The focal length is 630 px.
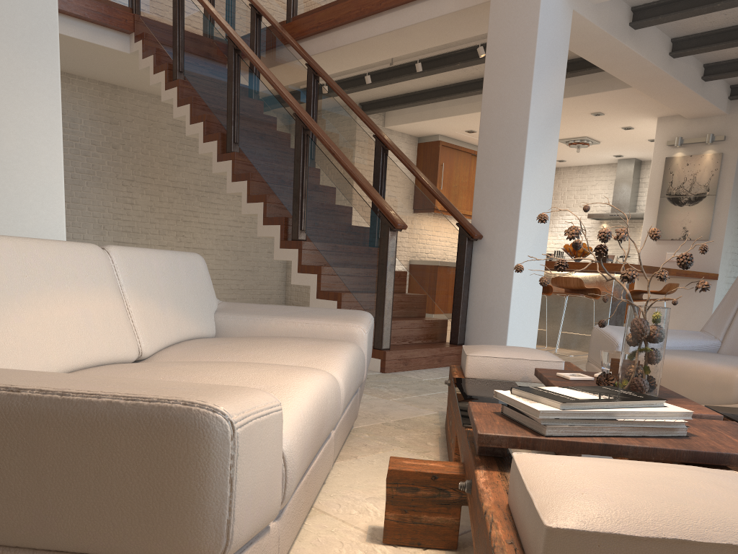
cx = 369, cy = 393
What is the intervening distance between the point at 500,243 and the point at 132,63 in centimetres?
505

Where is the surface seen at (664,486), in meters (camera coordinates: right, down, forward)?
(0.44, 0.14, 0.94)

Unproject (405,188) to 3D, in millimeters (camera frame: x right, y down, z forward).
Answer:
(315, -1779, 5442)

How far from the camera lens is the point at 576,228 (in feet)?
6.38

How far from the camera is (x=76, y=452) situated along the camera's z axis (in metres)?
0.92

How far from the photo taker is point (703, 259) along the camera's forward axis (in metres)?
7.69

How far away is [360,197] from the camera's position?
181 inches

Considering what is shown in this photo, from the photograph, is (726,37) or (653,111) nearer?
(726,37)

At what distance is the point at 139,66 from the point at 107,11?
56 cm

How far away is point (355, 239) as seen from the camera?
4.67 metres

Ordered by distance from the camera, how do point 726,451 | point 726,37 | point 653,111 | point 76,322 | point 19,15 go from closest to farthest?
point 726,451
point 76,322
point 19,15
point 726,37
point 653,111

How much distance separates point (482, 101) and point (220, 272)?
225 inches

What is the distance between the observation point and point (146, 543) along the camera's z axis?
3.08 ft

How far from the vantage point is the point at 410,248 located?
5.46 meters

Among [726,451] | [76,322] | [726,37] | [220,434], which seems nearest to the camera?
[220,434]

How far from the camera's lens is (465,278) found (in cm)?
507

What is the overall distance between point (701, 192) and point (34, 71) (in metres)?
7.56

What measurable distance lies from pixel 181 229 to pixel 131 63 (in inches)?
92.3

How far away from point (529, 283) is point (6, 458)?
15.0ft

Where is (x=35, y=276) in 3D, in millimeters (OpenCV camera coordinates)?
(-857, -302, 1616)

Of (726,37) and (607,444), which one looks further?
(726,37)

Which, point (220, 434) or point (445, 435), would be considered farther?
point (445, 435)

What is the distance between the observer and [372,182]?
571 centimetres
